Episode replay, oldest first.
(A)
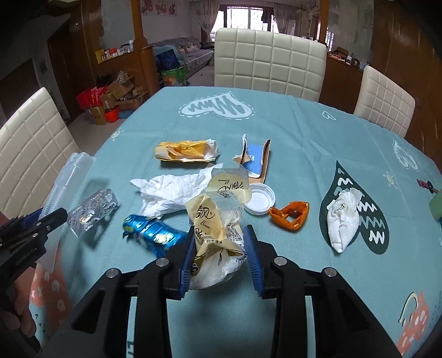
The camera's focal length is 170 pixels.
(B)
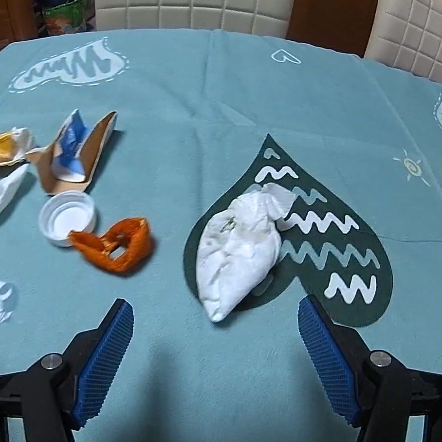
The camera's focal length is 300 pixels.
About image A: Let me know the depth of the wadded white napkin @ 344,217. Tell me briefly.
About 0.161 m.
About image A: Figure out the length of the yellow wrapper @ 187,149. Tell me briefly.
Roughly 0.090 m.
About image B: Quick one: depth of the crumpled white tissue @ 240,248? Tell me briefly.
About 0.166 m from the camera.
